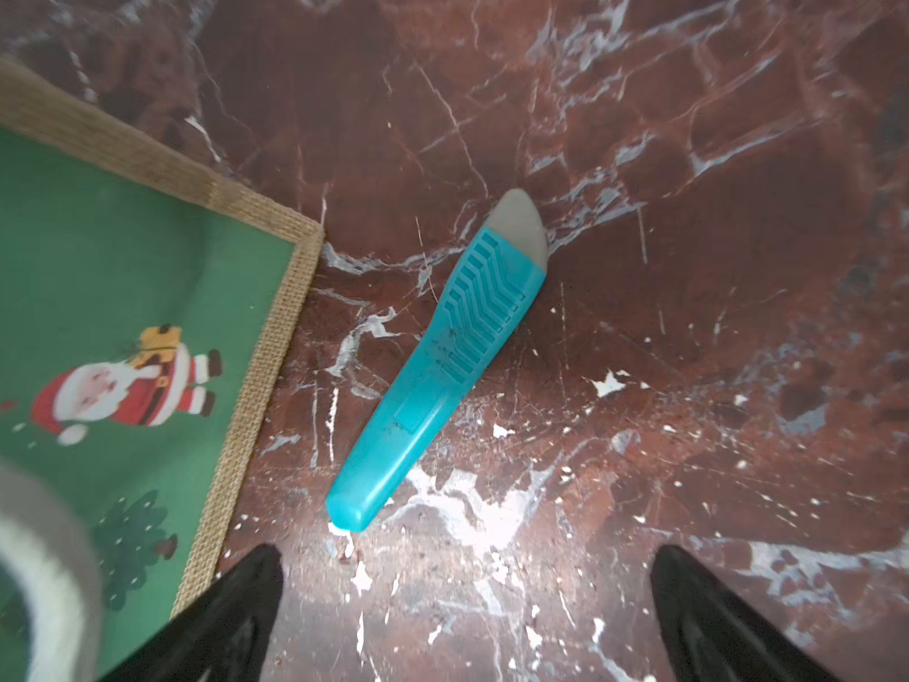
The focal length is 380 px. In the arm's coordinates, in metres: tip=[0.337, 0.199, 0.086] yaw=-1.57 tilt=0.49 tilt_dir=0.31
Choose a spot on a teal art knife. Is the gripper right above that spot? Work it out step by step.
Teal art knife: pixel (496, 278)
Spot straight below the gripper: (493, 466)
Gap right in the image ≈ 0.003 m
Gap up in the image ≈ 0.075 m
Image right, in the arm's axes = (cos(yaw), sin(yaw)) = (cos(-1.57), sin(-1.57)) = (0.001, -1.000)
Image up, in the arm's axes = (-sin(yaw), cos(yaw)) = (1.000, 0.001)
Move = gap right × image right + gap up × image up = 0.003 × (0.001, -1.000) + 0.075 × (1.000, 0.001) = (0.075, -0.003) m
New position = tip + move = (0.337, 0.199) + (0.075, -0.003) = (0.412, 0.196) m
Length of the move = √(0.075² + (-0.003)²) = 0.075 m
Lined up (within 0.02 m)? 0.075 ≥ 0.02, so no
